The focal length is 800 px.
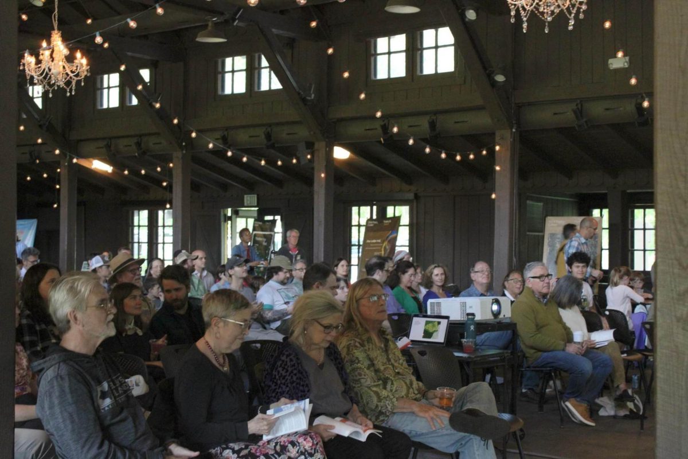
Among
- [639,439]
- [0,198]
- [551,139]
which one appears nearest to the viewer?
[0,198]

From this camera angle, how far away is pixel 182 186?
13.3 meters

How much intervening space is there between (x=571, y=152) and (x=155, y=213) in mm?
9962

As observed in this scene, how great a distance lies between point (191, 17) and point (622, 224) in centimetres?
746

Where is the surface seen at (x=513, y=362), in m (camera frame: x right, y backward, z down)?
(1.24, -5.79, 0.97)

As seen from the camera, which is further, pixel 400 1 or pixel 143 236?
pixel 143 236

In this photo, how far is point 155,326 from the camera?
17.7 ft

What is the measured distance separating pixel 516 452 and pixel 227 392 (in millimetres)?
2624

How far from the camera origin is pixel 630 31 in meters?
9.66

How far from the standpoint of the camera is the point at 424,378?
15.8 feet

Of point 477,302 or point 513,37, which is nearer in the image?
point 477,302

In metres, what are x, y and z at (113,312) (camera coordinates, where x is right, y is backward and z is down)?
(-0.84, -2.90, 0.30)

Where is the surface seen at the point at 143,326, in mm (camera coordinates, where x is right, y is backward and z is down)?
(-1316, -5211, 632)

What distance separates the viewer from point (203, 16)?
9.98m

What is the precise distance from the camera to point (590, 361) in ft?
20.5

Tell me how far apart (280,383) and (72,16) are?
11944mm

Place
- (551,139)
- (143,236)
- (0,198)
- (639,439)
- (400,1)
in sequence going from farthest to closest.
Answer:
(143,236)
(551,139)
(400,1)
(639,439)
(0,198)

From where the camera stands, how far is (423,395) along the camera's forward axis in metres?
4.32

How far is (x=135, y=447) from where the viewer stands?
9.18 ft

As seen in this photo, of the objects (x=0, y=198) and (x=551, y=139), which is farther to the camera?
(x=551, y=139)

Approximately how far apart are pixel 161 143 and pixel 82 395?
11.8 m

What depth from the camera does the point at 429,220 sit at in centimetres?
1472

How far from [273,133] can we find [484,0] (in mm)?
4574
